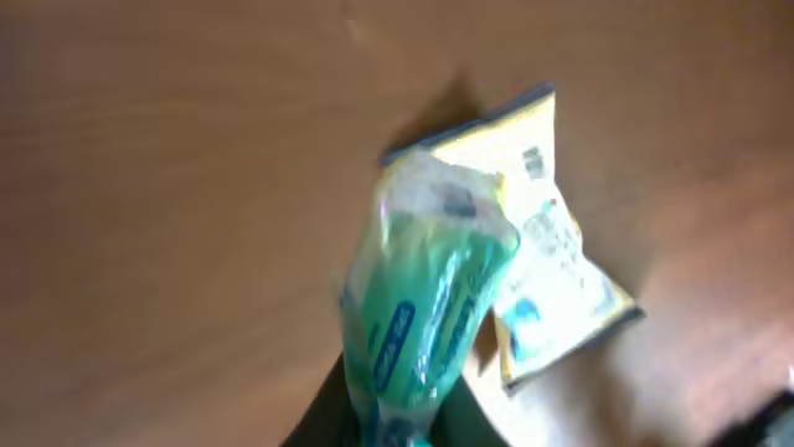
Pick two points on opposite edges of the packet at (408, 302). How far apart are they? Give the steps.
True span ≈ 2.5 cm
Edge pixels: (347, 282), (477, 325)
Span in the image = √((477 - 347)² + (325 - 282)²) = 137 px
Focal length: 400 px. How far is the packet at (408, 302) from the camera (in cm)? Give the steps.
Distance from the camera = focal length · true span / span in the image = 400 · 2.5 / 137 = 7.3 cm
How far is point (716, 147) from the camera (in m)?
0.481
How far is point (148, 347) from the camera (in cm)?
26.0
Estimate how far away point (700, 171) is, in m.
0.470
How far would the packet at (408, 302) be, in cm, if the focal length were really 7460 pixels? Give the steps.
Distance from the camera = focal length · true span / span in the image = 7460 · 2.5 / 137 = 136.1 cm
